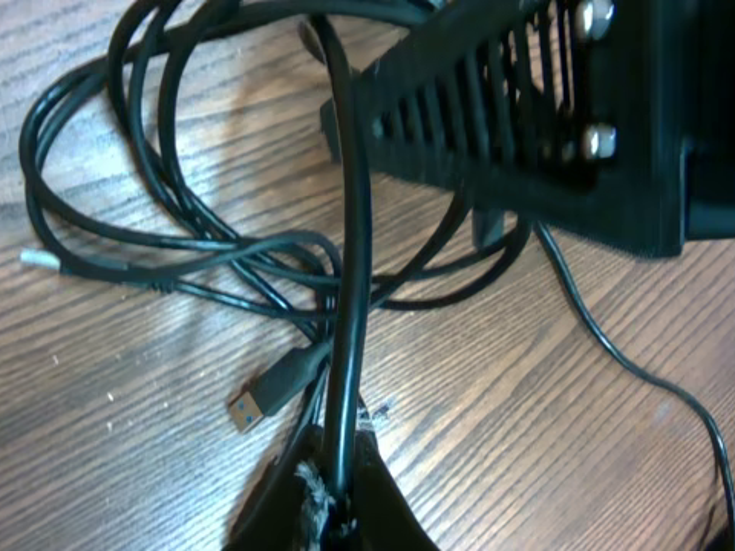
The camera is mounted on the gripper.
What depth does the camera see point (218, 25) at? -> 18.5 centimetres
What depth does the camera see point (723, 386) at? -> 34.3 centimetres
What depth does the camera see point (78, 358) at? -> 17.0 centimetres
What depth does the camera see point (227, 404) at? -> 19.4 centimetres
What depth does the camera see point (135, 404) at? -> 17.9 centimetres
